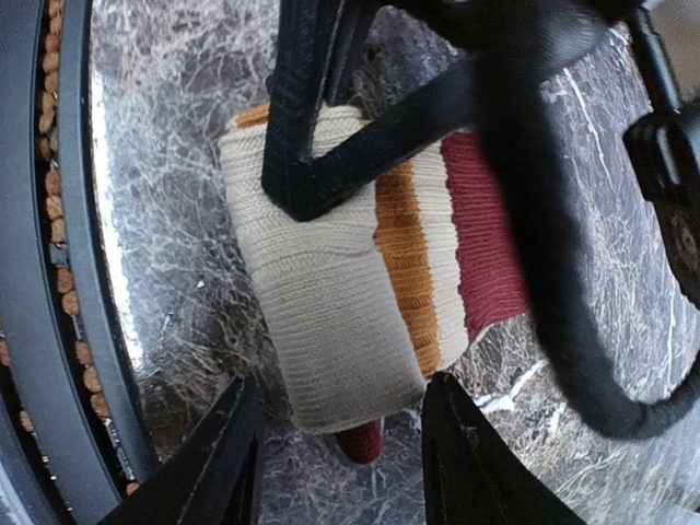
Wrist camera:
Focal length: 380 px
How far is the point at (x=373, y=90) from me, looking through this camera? 4.8 inches.
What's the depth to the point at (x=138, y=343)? 3.8 inches.
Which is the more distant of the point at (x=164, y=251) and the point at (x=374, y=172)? The point at (x=164, y=251).
